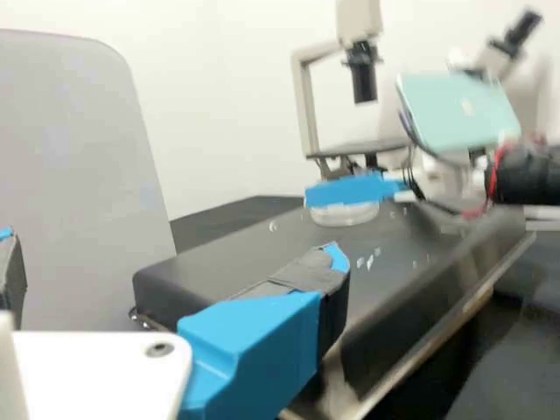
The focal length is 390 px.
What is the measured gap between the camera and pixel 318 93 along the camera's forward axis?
0.965 metres

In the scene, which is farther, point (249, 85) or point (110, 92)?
point (249, 85)

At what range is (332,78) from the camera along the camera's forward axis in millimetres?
930

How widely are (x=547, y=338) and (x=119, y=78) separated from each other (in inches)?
17.97

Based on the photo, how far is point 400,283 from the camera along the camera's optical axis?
268mm

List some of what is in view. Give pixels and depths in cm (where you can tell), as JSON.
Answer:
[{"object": "clear round petri dish", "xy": [343, 213]}, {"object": "black slab", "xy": [263, 254], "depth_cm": 36.9}]

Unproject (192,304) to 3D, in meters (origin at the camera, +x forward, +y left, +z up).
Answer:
(0.304, 0.066, -0.072)

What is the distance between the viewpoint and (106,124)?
1.234ft

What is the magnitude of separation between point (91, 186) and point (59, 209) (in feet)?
0.112

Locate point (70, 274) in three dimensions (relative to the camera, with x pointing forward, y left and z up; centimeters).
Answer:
(35.1, 18.4, -5.6)

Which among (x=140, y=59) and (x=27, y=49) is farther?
(x=140, y=59)

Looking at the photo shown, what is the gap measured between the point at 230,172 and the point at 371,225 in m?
0.844

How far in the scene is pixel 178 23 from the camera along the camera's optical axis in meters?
1.054

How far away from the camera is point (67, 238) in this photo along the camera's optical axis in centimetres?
34.9

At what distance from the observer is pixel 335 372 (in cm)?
21.0

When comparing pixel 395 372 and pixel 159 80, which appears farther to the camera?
pixel 159 80

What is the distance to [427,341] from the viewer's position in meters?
0.262

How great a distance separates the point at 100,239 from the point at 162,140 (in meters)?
0.715
